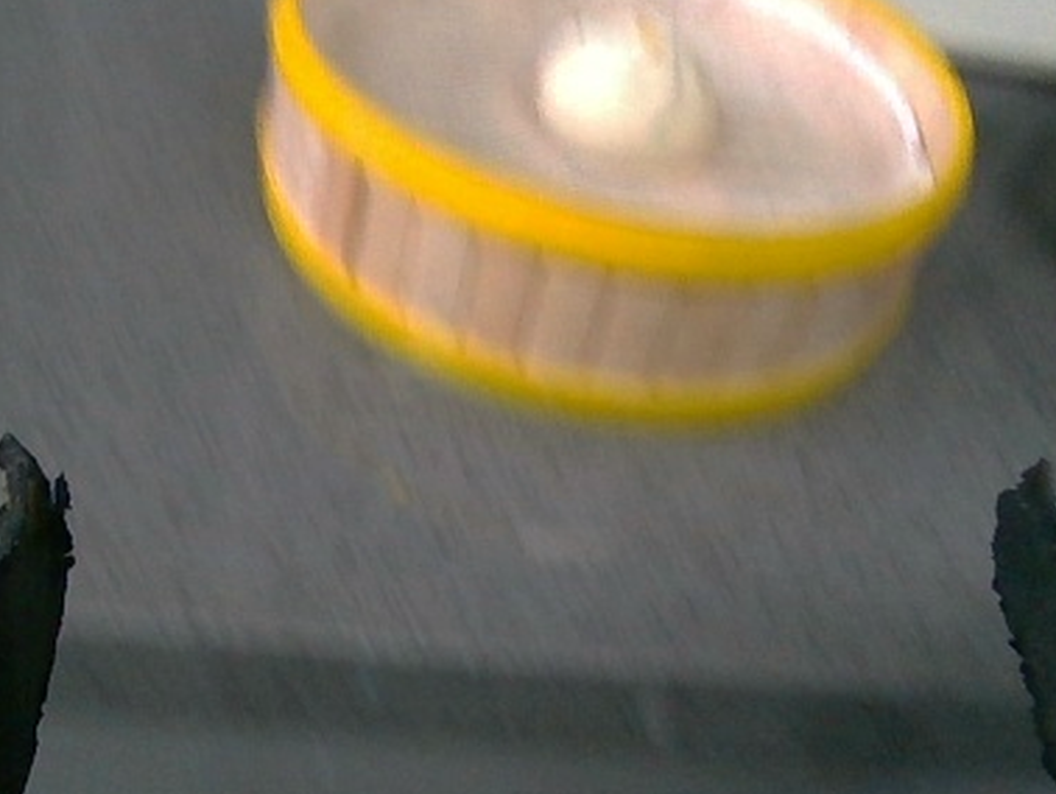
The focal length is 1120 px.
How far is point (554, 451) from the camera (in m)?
0.289
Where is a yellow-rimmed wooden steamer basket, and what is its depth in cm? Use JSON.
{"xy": [604, 152], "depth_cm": 34.5}
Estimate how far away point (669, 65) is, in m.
0.334
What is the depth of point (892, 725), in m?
0.252
